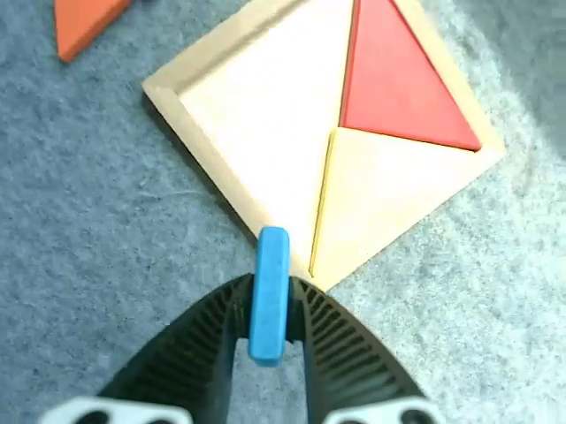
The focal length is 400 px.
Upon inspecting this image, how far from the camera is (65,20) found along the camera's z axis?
15.9 cm

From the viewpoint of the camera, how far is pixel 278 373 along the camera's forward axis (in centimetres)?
19.7

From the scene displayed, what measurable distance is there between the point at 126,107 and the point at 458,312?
0.188 meters

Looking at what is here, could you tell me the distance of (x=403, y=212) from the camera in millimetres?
187

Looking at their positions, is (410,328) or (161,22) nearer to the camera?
(161,22)

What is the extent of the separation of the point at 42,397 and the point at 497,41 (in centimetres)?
27.2

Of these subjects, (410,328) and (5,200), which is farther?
(410,328)

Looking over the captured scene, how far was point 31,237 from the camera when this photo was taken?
0.576ft

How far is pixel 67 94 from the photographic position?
17.1 centimetres

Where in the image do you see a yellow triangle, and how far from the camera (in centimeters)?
(389, 193), 18.5 centimeters

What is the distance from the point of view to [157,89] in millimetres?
169

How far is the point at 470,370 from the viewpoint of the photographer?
21.1cm

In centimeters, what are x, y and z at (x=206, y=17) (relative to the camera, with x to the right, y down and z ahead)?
(-3.8, -8.5, 17.5)

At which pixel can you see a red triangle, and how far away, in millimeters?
[398, 88], 179 millimeters

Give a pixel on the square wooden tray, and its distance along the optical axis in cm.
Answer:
[202,151], 17.5 cm

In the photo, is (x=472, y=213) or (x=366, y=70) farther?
(x=472, y=213)

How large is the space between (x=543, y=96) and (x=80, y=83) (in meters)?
0.217

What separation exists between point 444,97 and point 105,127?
0.152 metres

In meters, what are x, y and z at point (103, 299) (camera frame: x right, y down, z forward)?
(-0.087, 0.039, 0.182)

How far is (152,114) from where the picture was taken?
0.177 meters
